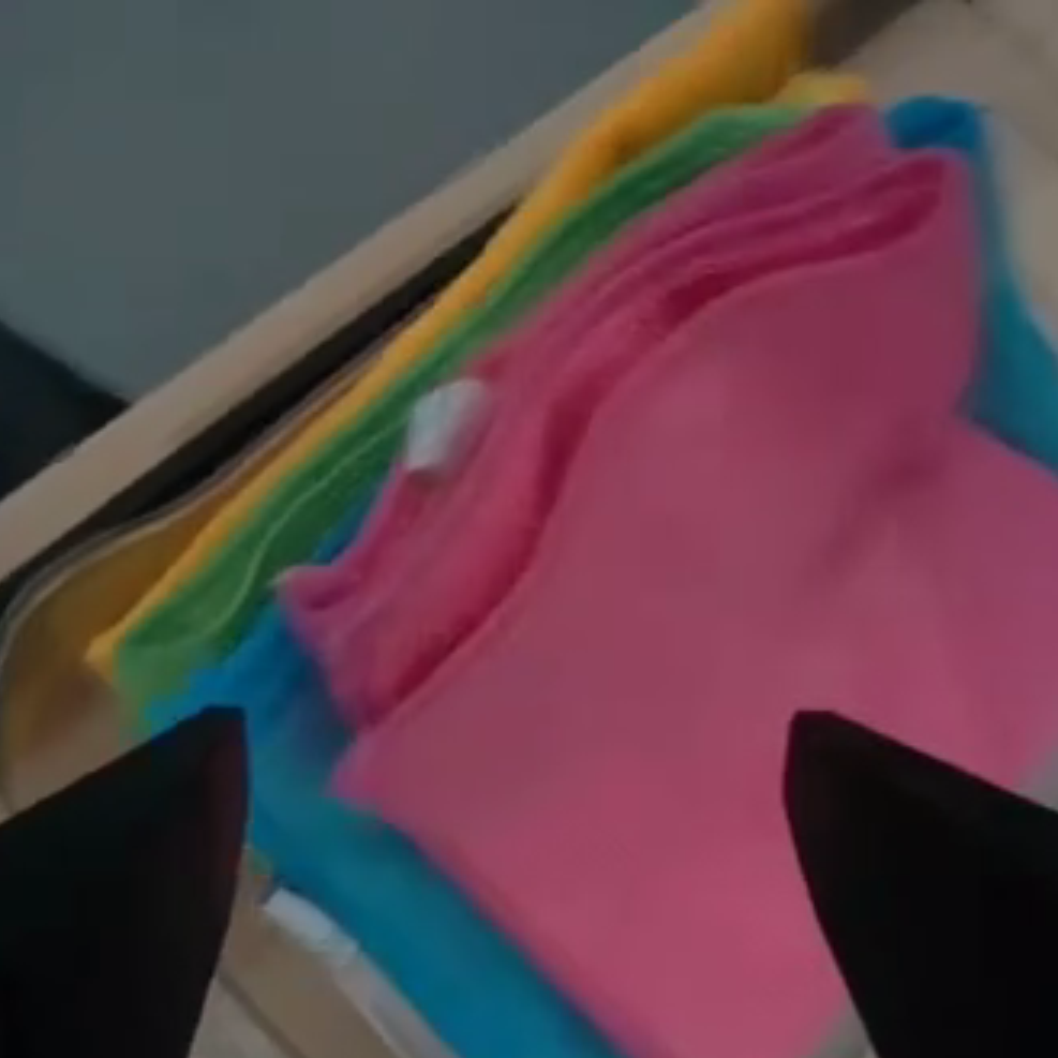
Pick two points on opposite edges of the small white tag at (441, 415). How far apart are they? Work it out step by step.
Real size ≈ 1.7 cm
Edge pixels: (411, 471), (460, 381)
Size in the image = sqrt((460 - 411)^2 + (471 - 381)^2) = 102 px
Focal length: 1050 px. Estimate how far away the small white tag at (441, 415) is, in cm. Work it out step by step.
Depth = focal length * real size / size in the image = 1050 * 1.7 / 102 = 17.5 cm
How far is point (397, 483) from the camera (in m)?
0.176
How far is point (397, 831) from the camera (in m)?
0.185
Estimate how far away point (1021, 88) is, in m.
0.331
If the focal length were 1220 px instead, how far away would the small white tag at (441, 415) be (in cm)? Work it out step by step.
Depth = focal length * real size / size in the image = 1220 * 1.7 / 102 = 20.3 cm
